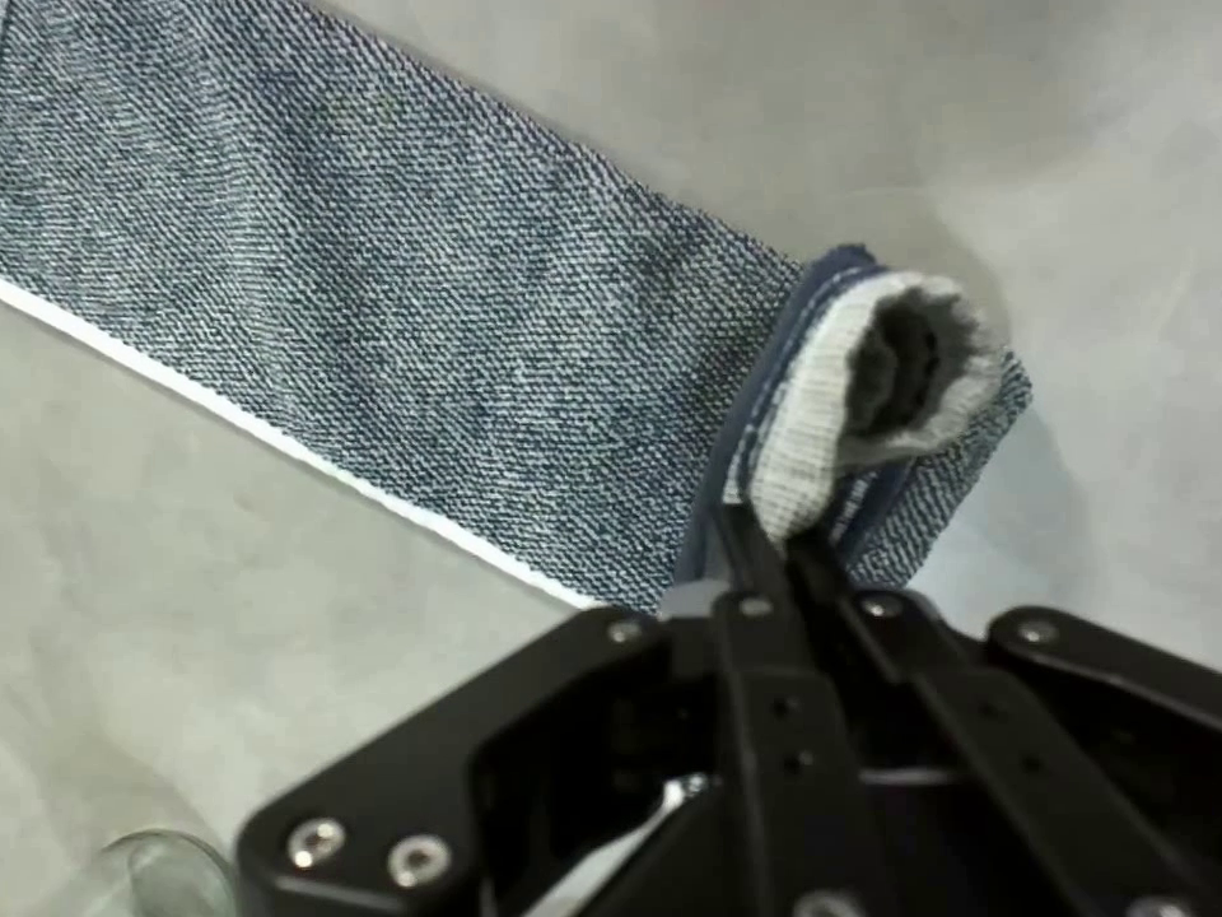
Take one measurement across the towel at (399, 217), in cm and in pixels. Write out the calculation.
True size ~ 16.0 cm
Opposite edges: (296, 456), (458, 82)
Size in pixels = sqrt((458 - 296)**2 + (456 - 82)**2) = 408 px
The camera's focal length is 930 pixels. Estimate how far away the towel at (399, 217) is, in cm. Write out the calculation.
Depth = focal length * true size / size in pixels = 930 * 16.0 / 408 = 36.5 cm
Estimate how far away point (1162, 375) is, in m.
0.302
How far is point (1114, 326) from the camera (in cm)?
30.2
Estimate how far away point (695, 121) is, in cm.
31.7
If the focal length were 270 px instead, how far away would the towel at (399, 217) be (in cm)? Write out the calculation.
Depth = focal length * true size / size in pixels = 270 * 16.0 / 408 = 10.6 cm
